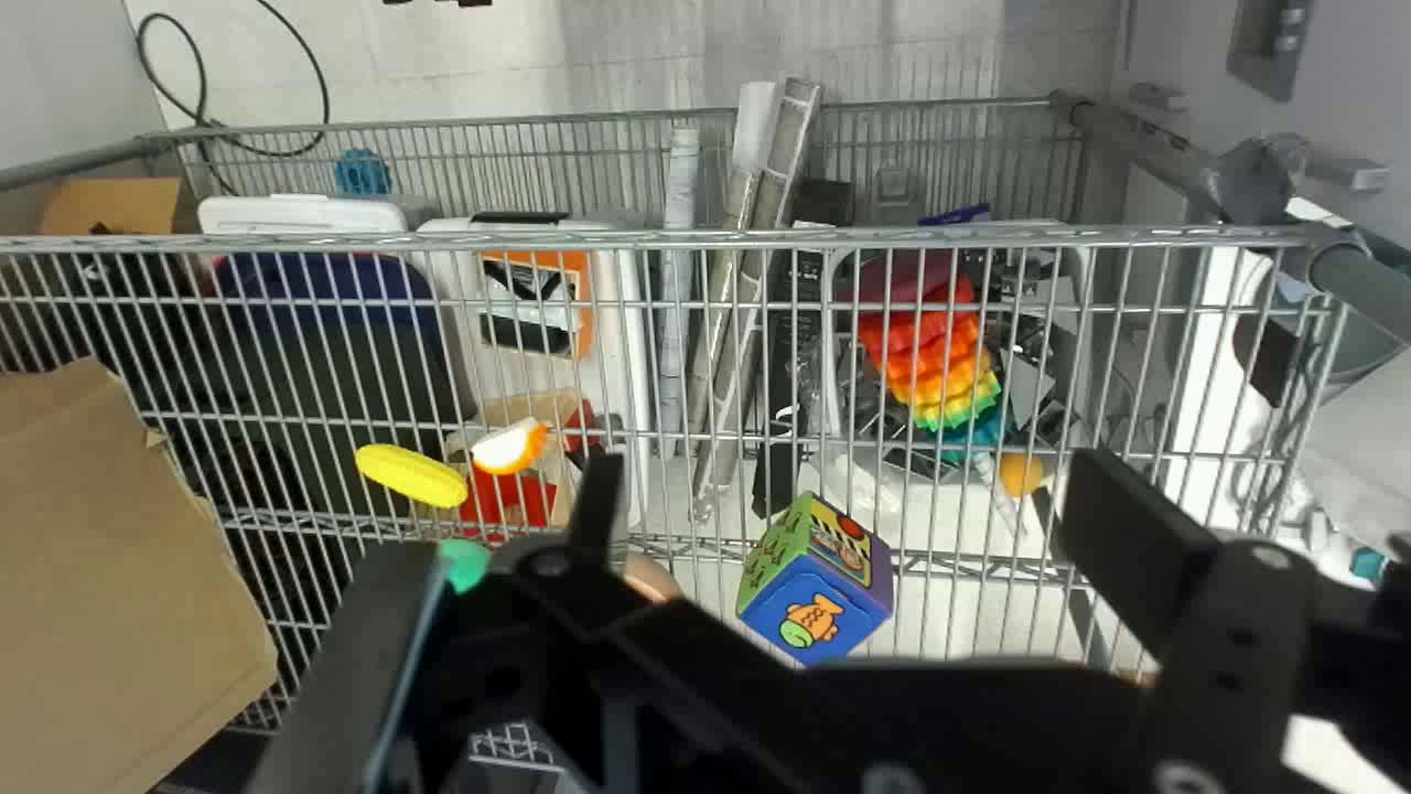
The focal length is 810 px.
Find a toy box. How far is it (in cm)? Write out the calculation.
Position in the image: (817, 590)
Edge pixels: (758, 543), (877, 628)
Span in pixels = √((877 − 758)² + (628 − 543)²) = 146 px
Real span ≈ 9.7 cm
Distance = focal length × real span ÷ span in pixels = 810 × 9.7 ÷ 146 = 53.8 cm
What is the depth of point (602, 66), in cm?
119.9
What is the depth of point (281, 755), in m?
0.083
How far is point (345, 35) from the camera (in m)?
1.262
